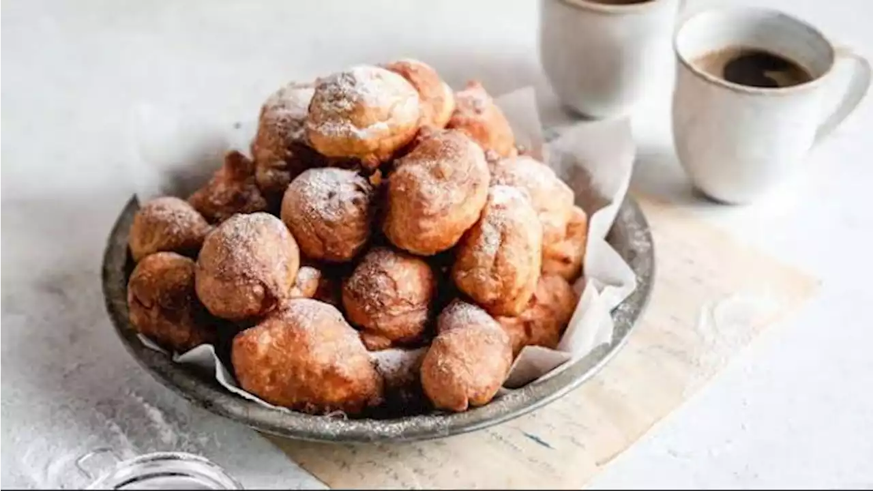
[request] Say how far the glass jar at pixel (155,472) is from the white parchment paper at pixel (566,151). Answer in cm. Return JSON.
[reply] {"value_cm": 31.0}
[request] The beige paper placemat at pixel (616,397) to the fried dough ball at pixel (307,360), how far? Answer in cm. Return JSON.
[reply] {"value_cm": 15.5}
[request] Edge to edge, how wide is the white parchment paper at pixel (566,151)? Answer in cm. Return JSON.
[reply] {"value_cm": 25.3}
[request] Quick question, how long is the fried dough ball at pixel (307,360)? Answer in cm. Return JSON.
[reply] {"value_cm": 6.8}
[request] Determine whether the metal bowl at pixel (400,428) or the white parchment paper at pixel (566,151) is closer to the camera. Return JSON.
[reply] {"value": "metal bowl"}
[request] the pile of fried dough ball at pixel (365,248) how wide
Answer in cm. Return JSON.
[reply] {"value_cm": 21.3}
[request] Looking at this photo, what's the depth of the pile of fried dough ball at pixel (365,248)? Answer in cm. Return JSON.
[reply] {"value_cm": 80.8}
